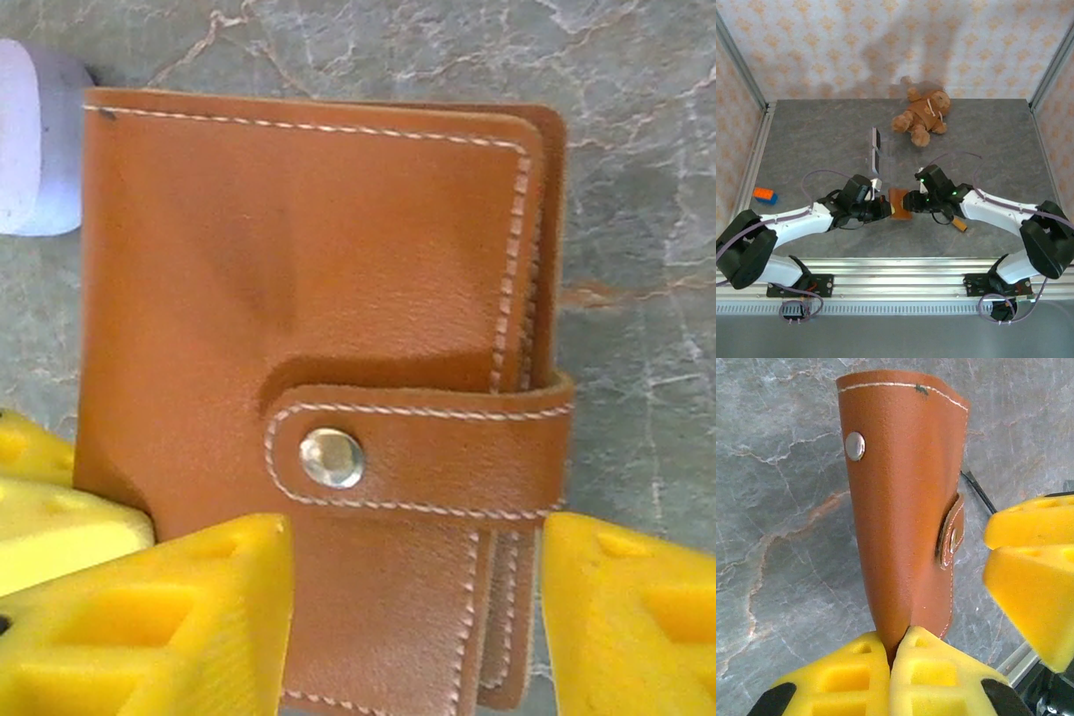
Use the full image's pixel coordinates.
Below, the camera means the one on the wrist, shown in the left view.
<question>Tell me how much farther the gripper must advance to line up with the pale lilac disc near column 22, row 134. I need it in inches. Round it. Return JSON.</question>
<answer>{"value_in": 5}</answer>
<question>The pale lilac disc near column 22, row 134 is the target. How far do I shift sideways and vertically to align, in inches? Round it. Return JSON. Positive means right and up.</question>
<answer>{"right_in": -5, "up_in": 1}</answer>
